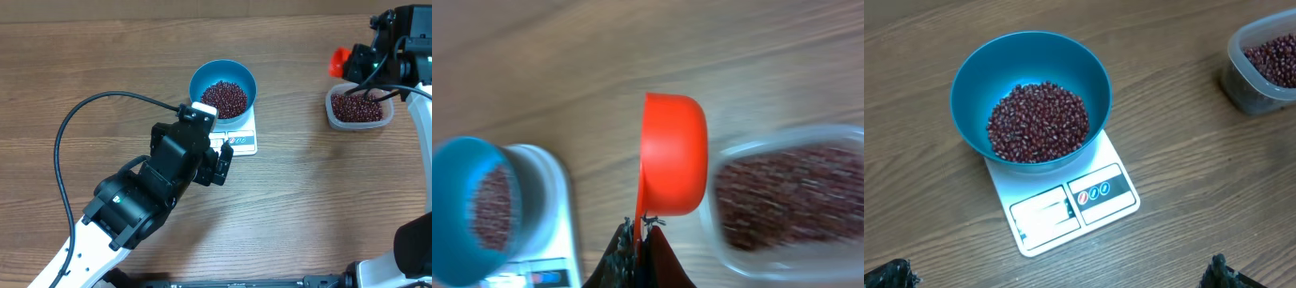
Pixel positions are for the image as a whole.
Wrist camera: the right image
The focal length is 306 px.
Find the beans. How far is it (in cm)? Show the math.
Pixel: (1038, 122)
Edges: (987, 129), (1088, 116)
Size in the image = sqrt((1088 - 987)**2 + (129 - 116)**2) = 102 px
Actual size ~ 12.1 cm
Depth = focal length * actual size / size in the image = 306 * 12.1 / 102 = 36.3 cm
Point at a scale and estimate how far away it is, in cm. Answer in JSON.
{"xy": [1071, 203], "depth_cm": 35.6}
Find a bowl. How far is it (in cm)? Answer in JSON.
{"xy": [977, 76], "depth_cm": 34.7}
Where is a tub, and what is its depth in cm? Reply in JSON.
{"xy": [1249, 94], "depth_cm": 39.0}
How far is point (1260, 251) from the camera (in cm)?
35.5
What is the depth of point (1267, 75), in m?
0.412
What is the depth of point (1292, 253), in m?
0.354
